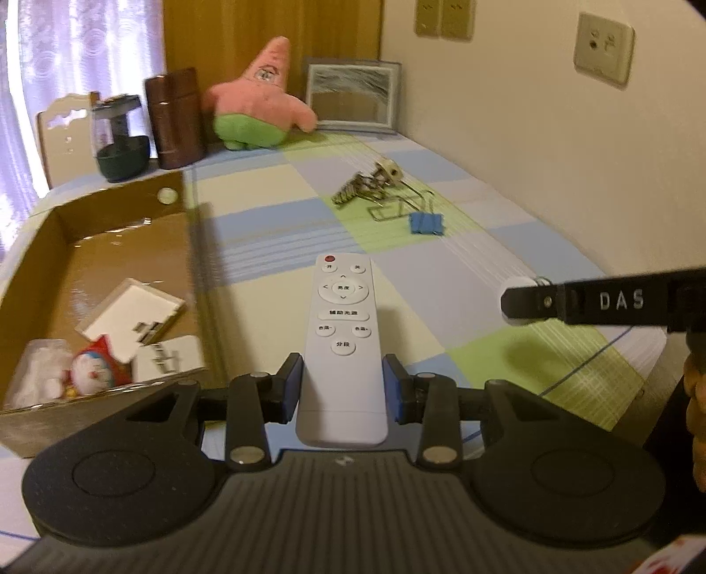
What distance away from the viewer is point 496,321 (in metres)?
0.284

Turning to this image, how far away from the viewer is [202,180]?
1.645 ft

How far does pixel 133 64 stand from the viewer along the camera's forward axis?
0.979 metres

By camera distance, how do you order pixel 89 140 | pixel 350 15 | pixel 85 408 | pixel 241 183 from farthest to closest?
pixel 89 140 > pixel 350 15 > pixel 241 183 > pixel 85 408

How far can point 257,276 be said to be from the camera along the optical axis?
324 mm

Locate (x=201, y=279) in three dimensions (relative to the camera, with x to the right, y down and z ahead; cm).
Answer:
(-14.4, 0.0, 31.4)

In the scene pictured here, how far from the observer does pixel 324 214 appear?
0.417m

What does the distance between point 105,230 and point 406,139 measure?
0.610 m

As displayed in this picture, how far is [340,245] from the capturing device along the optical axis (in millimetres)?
367

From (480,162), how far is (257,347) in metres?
0.487

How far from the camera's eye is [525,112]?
0.398 m

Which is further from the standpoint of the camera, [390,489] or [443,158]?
[443,158]

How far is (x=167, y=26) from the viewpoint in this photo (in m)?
0.439

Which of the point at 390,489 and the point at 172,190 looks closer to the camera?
the point at 390,489

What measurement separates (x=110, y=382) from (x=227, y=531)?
8.22 inches

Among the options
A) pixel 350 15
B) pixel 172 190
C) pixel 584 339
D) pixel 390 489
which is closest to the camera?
pixel 390 489

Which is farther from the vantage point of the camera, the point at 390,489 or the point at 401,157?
the point at 401,157

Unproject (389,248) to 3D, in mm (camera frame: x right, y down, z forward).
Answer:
(50, -35, 366)

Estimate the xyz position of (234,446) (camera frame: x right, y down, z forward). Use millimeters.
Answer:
(-24, 36, 63)

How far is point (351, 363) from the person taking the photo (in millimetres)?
149

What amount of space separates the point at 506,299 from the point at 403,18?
692 mm

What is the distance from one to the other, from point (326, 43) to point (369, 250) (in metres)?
0.564

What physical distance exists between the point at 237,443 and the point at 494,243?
1.283ft
